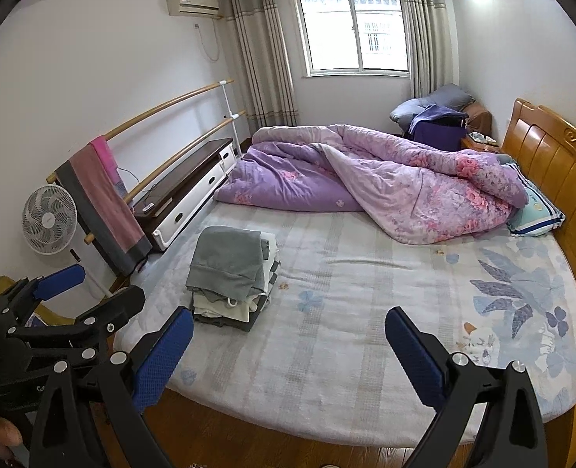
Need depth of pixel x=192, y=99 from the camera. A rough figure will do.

Approximately 2.2 meters

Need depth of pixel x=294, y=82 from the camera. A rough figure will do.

Approximately 2.8 meters

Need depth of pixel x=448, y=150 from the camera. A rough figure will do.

Approximately 1.8 meters

